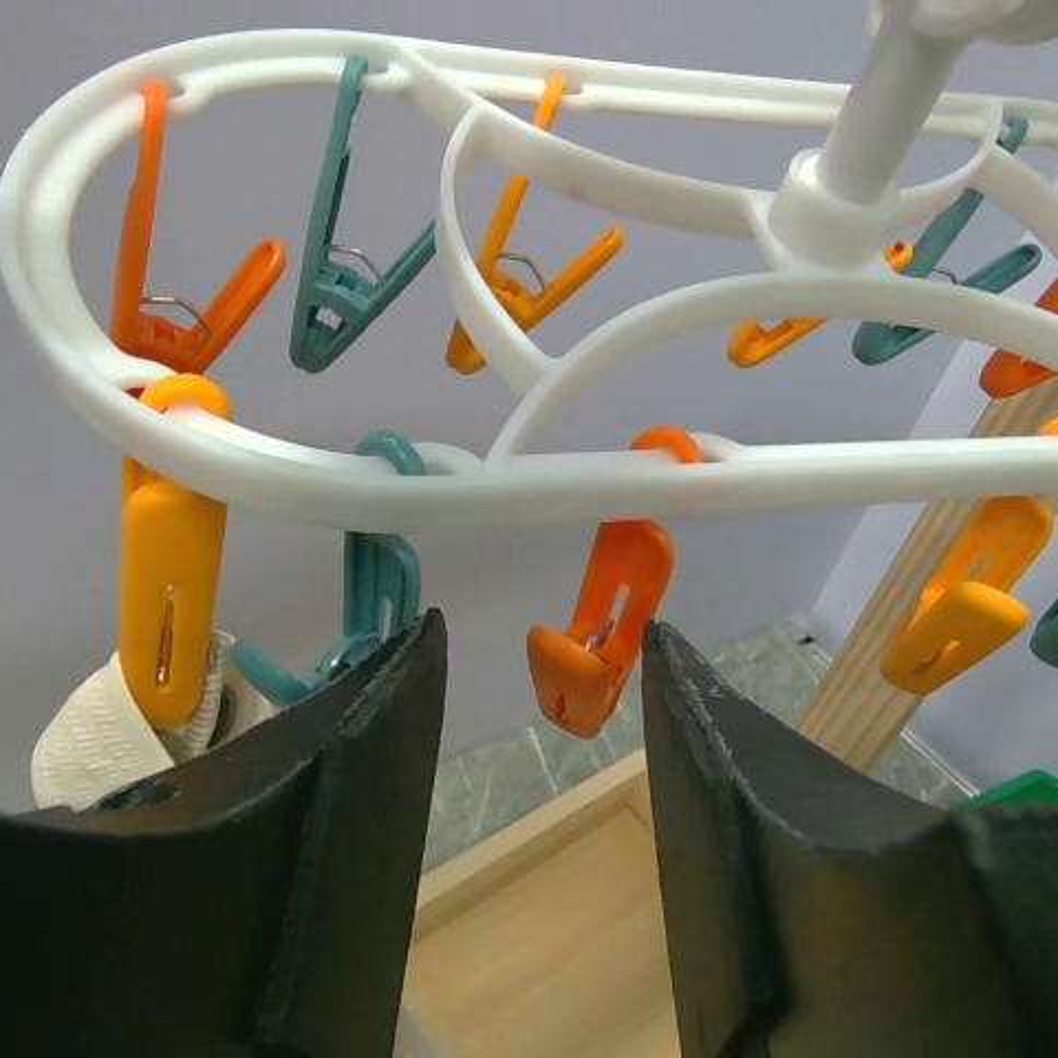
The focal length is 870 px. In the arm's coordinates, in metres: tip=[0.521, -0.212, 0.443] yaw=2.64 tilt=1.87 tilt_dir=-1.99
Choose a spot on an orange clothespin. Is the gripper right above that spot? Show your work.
Orange clothespin: pixel (598, 627)
Spot straight below the gripper: (542, 637)
Error right in the image ≈ 0.013 m
Error up in the image ≈ 0.018 m
Image right, in the arm's axes = (cos(yaw), sin(yaw)) = (cos(2.64), sin(2.64)) = (-0.877, 0.481)
Image up, in the arm's axes = (-sin(yaw), cos(yaw)) = (-0.481, -0.877)
Move = error right · image right + error up · image up = 0.013 · (-0.877, 0.481) + 0.018 · (-0.481, -0.877) = (-0.020, -0.010) m
Goal = tip + move = (0.521, -0.212) + (-0.020, -0.010) = (0.501, -0.222) m
Distance to move = √((-0.020)² + (-0.010)²) = 0.022 m
Lined up (within 0.02 m)? 0.022 ≥ 0.02, so no
